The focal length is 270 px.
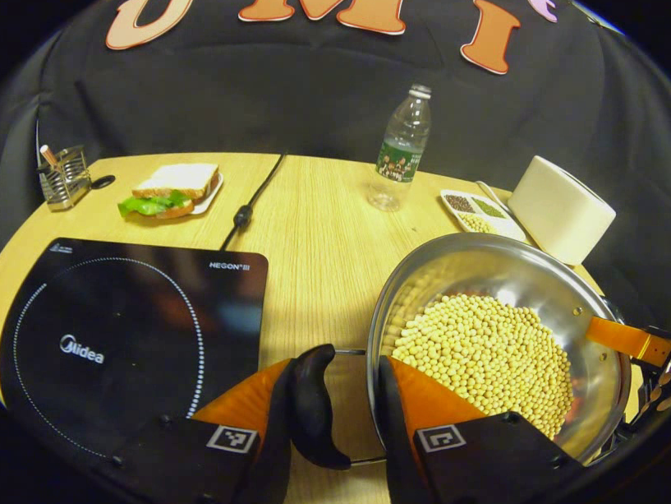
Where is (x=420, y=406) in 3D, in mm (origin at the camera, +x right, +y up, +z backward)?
(32, -66, -79)

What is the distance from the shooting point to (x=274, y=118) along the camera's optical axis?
49.3cm

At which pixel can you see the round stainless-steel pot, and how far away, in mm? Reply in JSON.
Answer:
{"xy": [500, 312], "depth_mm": 186}

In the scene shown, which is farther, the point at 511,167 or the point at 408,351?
the point at 511,167

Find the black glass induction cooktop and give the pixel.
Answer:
[130, 336]

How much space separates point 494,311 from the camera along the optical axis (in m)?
0.187

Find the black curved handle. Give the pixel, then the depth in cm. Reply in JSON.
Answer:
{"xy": [311, 414], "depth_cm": 8.8}

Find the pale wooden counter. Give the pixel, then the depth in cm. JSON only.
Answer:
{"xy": [311, 229], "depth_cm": 32.1}

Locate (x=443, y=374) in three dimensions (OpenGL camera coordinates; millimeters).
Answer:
(70, -91, -144)

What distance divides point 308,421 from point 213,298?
0.439ft

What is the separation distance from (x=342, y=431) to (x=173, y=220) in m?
0.329

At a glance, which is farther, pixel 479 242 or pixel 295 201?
pixel 295 201

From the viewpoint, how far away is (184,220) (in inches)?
11.91

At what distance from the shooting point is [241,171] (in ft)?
1.415

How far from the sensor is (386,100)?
48.1cm

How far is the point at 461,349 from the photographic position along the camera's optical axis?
0.520 feet

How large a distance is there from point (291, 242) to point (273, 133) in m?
0.372

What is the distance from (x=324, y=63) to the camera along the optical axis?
1.345 feet

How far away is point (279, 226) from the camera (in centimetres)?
31.7

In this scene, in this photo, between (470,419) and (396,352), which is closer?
(470,419)

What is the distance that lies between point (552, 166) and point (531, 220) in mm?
134
